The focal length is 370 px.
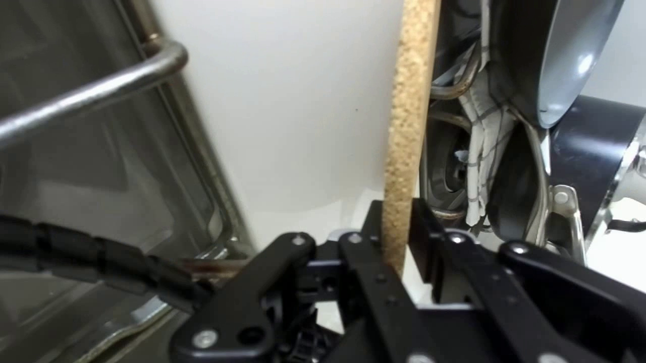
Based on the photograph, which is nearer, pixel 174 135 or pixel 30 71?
pixel 30 71

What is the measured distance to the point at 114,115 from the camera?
146mm

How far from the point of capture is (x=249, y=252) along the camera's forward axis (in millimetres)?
209

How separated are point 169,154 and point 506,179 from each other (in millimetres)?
295

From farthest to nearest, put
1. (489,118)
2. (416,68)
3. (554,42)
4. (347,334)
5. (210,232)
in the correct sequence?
(489,118) → (554,42) → (210,232) → (416,68) → (347,334)

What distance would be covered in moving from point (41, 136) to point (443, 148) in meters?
0.320

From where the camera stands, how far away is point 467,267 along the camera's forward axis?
0.102m

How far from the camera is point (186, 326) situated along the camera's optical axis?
85 millimetres

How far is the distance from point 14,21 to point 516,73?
0.254 metres

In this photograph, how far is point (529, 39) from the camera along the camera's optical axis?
0.216 metres

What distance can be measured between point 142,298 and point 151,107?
91 millimetres

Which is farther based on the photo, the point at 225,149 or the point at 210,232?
the point at 210,232

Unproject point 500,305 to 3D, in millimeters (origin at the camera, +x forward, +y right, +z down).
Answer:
(86, 41, 29)

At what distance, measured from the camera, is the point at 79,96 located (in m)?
0.100

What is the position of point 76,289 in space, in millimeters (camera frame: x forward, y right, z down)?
(155, -104, 44)

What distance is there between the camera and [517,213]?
0.341 metres

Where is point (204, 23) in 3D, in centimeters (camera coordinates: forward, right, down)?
(14.6, -4.8, -6.3)

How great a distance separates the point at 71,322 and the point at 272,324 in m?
0.115

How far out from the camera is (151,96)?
0.153 meters

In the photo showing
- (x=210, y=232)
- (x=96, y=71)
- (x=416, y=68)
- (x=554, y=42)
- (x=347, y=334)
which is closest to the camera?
(x=347, y=334)

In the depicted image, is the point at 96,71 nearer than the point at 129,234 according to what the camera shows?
Yes

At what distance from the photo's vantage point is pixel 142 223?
0.557 feet

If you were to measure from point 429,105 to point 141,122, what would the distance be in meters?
0.216
